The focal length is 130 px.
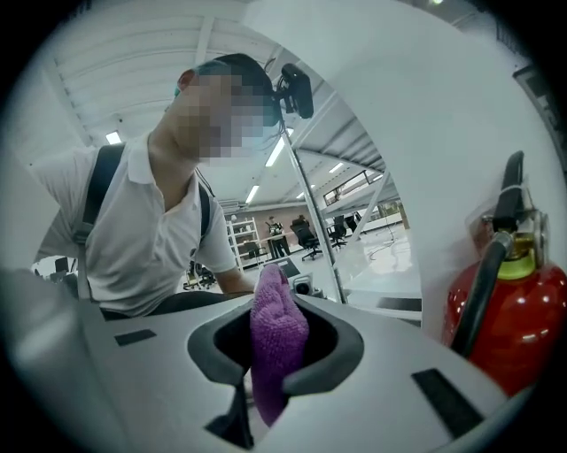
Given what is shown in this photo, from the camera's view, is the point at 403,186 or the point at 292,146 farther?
the point at 292,146

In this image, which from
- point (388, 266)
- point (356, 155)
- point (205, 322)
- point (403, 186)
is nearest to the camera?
point (205, 322)

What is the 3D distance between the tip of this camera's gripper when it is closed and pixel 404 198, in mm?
212

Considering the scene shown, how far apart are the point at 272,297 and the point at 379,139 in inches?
9.92

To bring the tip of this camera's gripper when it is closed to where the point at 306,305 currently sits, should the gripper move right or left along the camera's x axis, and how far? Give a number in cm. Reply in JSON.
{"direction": "right", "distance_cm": 2.3}

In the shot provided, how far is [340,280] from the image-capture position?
59.9 centimetres

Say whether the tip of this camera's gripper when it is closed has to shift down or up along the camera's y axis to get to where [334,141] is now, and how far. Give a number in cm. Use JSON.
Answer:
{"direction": "up", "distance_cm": 57.4}

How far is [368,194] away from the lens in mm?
454

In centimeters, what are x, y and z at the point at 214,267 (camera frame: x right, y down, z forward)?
(-19.1, 11.7, 35.3)

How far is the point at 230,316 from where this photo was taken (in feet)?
0.22

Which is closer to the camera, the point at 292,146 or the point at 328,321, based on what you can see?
the point at 328,321

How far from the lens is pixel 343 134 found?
0.64m

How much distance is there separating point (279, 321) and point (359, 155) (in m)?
1.21

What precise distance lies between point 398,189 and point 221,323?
24.9 cm

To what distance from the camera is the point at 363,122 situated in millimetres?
166

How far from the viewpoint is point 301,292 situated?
0.567 ft

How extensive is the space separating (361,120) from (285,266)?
28.0 cm

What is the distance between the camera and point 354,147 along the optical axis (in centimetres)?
78.2

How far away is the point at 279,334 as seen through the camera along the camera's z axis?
0.195ft

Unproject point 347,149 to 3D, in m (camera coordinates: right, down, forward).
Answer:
(0.461, -0.541, 0.795)

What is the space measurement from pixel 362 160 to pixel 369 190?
81.8 cm

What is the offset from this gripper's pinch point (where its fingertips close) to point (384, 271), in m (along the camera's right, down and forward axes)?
(0.543, 0.177, 0.466)

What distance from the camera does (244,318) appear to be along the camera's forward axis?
0.07 meters

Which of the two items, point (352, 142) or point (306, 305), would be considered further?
point (352, 142)

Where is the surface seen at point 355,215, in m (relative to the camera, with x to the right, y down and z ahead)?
(2.165, -0.335, 3.590)

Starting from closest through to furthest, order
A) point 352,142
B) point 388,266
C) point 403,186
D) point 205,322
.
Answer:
point 205,322, point 403,186, point 388,266, point 352,142

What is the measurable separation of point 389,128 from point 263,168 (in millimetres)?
3883
